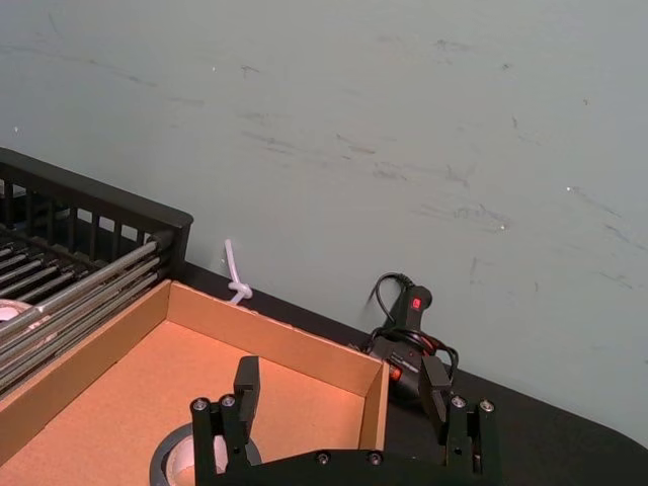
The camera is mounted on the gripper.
Depth-wise, which is further back, the spot at pixel (389, 435) or the spot at pixel (487, 175)? Answer: The spot at pixel (487, 175).
From the camera's point of view, is the spot at pixel (474, 15) or the spot at pixel (582, 373) farther away? Answer: The spot at pixel (582, 373).
Tell which is farther away: the spot at pixel (587, 151) or the spot at pixel (437, 277). Answer: The spot at pixel (437, 277).
In this picture, how far from the camera is the spot at pixel (173, 136)? Answer: 41.7 cm.
How far does the spot at pixel (587, 151) sit from the spot at pixel (173, 136)? Answer: 39.1 cm.
